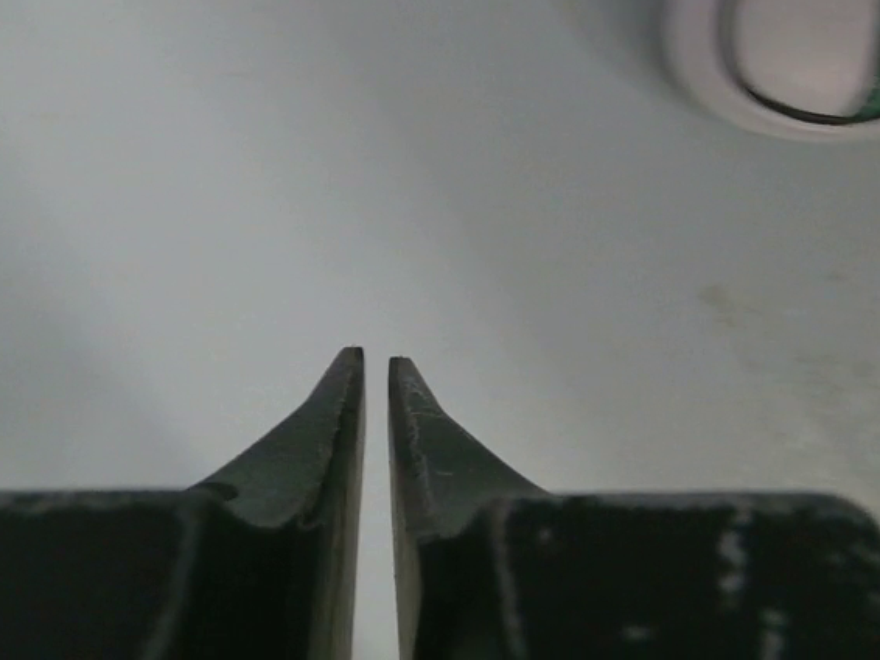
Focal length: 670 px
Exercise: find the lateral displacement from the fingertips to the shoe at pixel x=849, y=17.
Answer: My estimate is 17.0 cm to the right.
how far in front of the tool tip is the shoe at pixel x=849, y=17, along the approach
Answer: 14.2 cm along the approach axis.
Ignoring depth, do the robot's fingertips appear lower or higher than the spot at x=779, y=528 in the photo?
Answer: The robot's fingertips are higher in the photo.
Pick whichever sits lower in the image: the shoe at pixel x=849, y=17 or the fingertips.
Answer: The fingertips are lower in the image.
